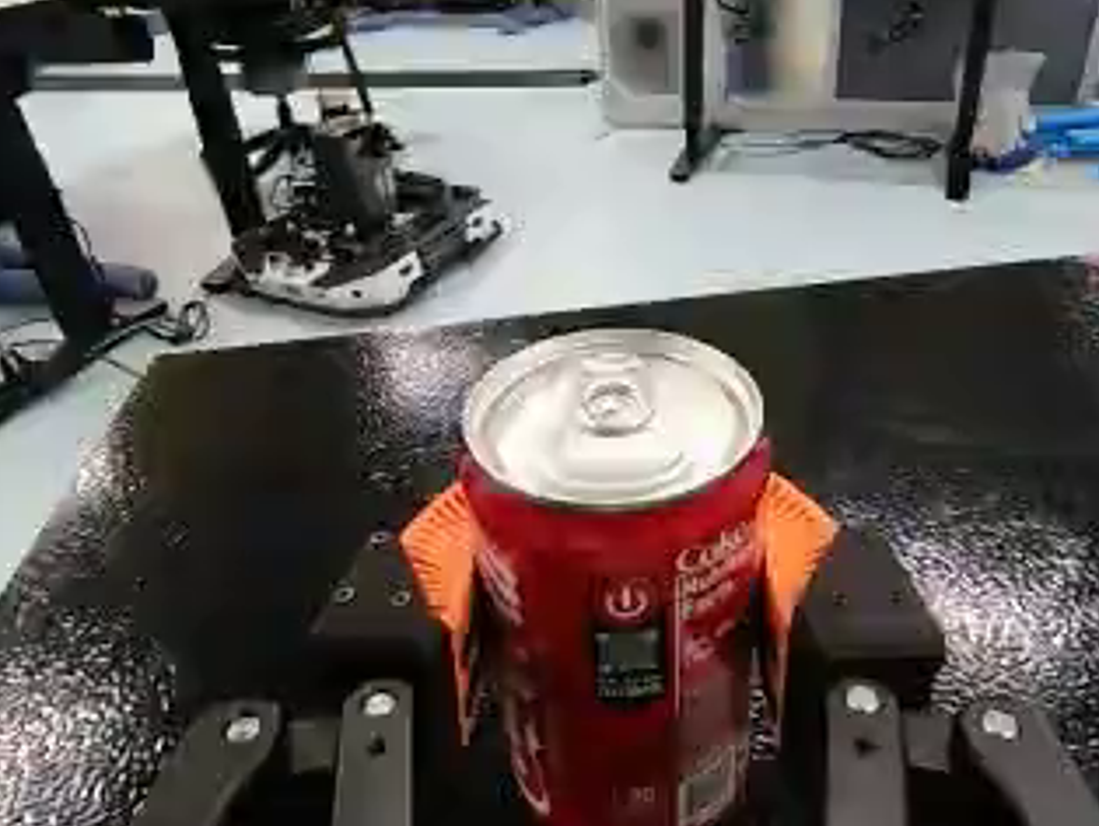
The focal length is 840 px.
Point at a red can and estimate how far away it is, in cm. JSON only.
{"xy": [617, 446], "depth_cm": 14.5}
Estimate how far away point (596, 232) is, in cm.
247.2
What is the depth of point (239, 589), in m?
0.255
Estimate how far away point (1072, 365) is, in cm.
34.3
